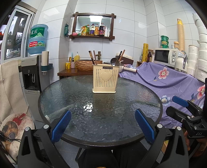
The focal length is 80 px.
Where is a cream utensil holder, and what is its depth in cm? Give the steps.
Pixel: (104, 78)
Opposite edges: (93, 78), (117, 78)
Span in pixels = 117 - 93 = 24 px
Physical span ≈ 13.3 cm
Depth = focal length * physical span / span in pixels = 80 * 13.3 / 24 = 44.3 cm
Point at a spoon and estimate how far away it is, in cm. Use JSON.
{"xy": [113, 61], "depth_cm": 44.9}
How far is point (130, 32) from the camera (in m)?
1.19
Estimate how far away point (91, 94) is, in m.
0.43
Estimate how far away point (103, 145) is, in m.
0.16
